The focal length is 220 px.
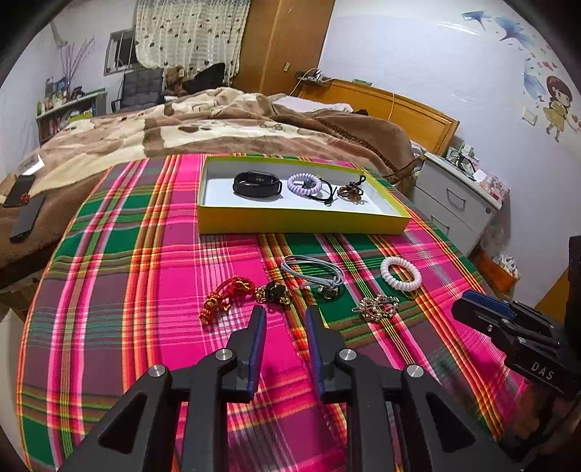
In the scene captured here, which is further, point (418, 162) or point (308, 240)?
point (418, 162)

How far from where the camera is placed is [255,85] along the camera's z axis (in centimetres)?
161.7

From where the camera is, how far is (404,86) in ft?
3.419

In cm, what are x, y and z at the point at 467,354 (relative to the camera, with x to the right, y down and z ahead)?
(19.4, 10.8, 16.3)

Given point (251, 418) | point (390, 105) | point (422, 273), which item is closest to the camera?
point (251, 418)

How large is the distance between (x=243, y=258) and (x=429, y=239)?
0.302 m

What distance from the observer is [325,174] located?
368 mm

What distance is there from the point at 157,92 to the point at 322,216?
243.2cm

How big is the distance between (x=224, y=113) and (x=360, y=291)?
1071mm

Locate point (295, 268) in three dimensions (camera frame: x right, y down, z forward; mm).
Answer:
(7, 14, 210)

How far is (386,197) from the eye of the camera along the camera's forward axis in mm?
332

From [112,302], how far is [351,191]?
0.345 m

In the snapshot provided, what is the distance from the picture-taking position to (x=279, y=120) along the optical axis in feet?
3.428

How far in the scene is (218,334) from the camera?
14.6 cm

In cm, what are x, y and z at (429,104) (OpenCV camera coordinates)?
(89.2, -94.5, 95.9)

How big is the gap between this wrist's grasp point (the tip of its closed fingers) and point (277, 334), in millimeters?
36

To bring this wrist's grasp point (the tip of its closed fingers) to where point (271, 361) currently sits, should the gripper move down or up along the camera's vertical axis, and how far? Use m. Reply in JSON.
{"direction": "down", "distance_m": 0.039}

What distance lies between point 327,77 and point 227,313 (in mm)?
2105

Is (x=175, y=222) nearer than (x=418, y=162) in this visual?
Yes

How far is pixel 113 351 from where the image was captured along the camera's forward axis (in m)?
0.110

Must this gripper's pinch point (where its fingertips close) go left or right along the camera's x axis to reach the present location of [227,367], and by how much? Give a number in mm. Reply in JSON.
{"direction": "left", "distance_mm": 22}

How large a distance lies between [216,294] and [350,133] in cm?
100.5

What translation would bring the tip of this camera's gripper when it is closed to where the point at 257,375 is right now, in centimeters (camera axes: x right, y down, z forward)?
(-1.1, 1.2, -5.4)

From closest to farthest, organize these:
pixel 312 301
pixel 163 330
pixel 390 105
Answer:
pixel 163 330 → pixel 312 301 → pixel 390 105

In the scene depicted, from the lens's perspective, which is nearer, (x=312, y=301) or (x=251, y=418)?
(x=251, y=418)

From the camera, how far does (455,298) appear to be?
0.737 feet

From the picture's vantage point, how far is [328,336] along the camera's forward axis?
0.093 metres
